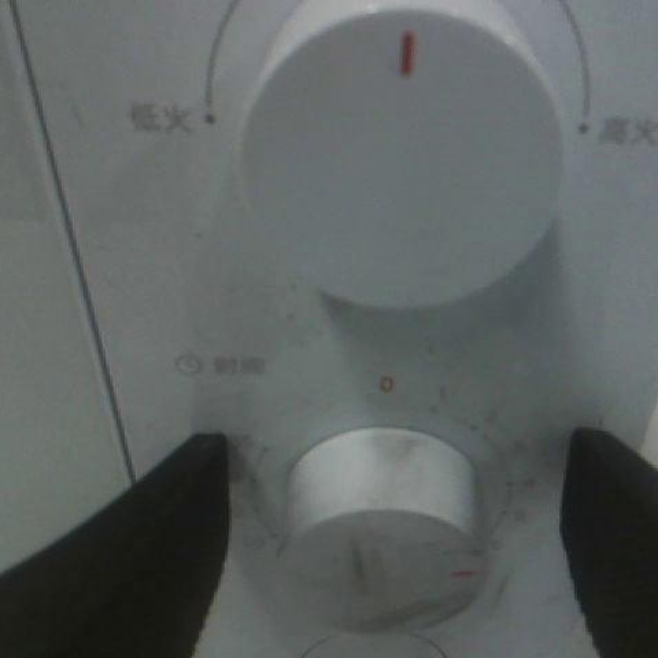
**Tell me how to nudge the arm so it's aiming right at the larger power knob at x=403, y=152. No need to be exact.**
Go 0 centimeters right and 6 centimeters up.

